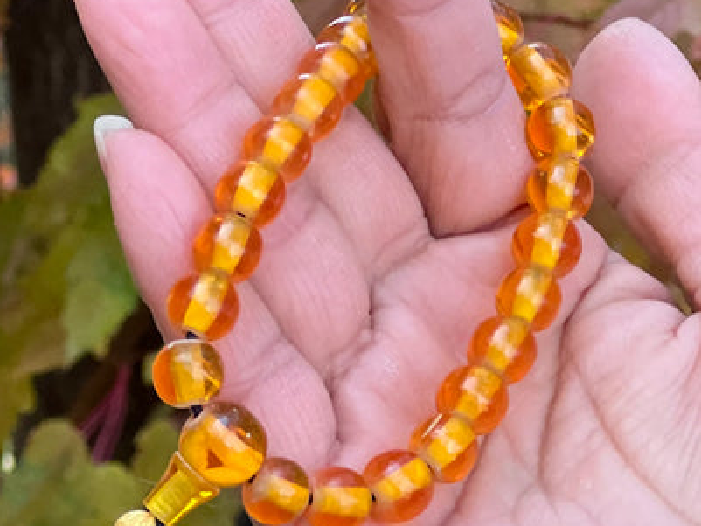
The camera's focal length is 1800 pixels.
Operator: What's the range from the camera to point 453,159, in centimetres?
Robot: approximately 26.6 centimetres
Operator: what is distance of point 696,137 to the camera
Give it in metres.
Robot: approximately 0.266 metres
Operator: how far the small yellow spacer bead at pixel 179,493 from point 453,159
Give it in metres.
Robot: approximately 0.067 metres
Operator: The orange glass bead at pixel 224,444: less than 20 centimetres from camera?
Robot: no
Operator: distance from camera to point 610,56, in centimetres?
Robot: approximately 26.5 centimetres
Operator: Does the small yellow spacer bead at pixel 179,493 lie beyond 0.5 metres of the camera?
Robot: no
